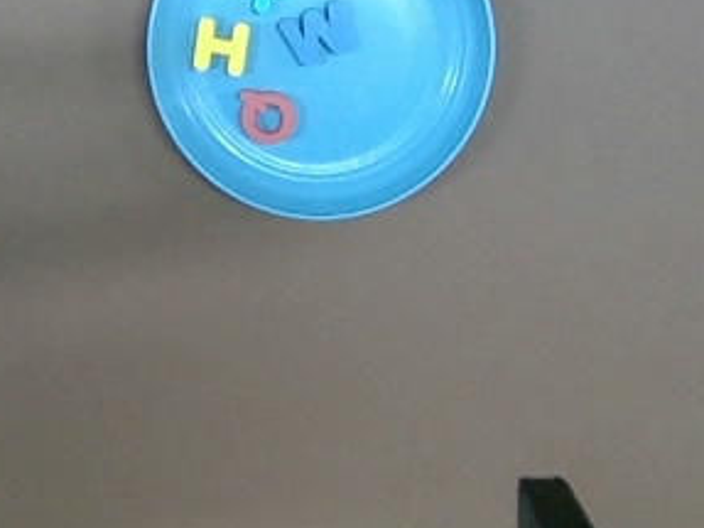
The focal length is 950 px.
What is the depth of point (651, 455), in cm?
63.0
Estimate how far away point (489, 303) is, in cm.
60.2
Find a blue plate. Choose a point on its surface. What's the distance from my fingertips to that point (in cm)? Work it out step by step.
Where the fingertips would meet: pixel (242, 494), depth: about 16.4 cm
Blue plate: pixel (325, 23), depth: about 54.9 cm
Forward = object depth - fingertip depth = 54.9 - 16.4 = 38.5 cm
Right of the fingertips: about 2.3 cm
Down from the fingertips: about -13.2 cm
Distance = sqrt(forward^2 + right^2 + down^2) = sqrt(38.5^2 + 2.3^2 + (-13.2)^2) = 40.8 cm
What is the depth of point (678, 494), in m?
0.64
